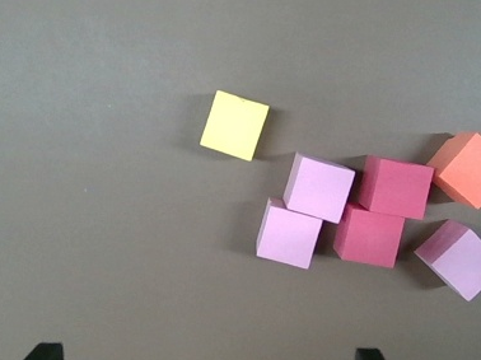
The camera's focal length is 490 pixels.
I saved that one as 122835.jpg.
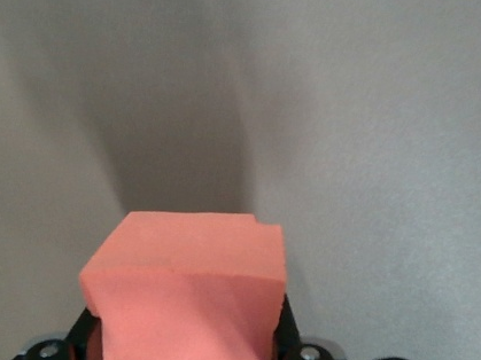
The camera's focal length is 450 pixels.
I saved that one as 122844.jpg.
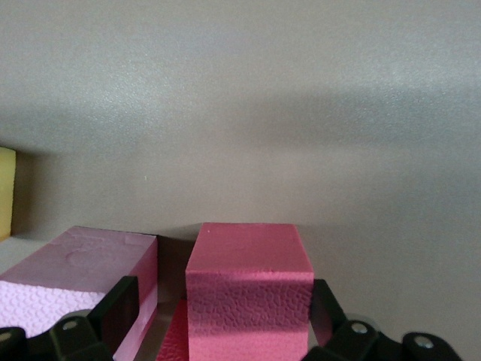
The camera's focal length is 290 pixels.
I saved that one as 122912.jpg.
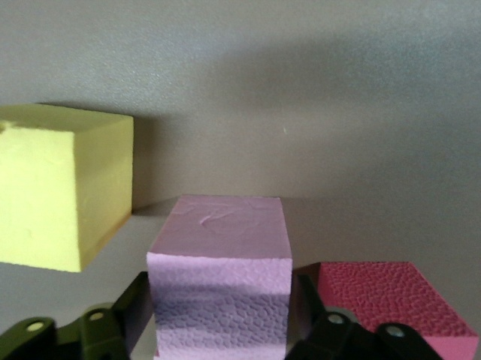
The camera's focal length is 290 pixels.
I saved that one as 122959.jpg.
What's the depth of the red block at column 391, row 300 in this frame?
15.6 centimetres.
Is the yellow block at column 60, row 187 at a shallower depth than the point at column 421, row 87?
Yes.
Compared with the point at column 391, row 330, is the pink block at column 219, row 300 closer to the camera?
No.
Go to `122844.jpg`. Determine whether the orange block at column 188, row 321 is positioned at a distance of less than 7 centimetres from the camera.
No.
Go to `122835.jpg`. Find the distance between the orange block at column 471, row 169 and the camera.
54.1 centimetres.
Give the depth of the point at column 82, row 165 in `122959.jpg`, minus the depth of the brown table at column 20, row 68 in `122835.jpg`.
-47.2 centimetres.
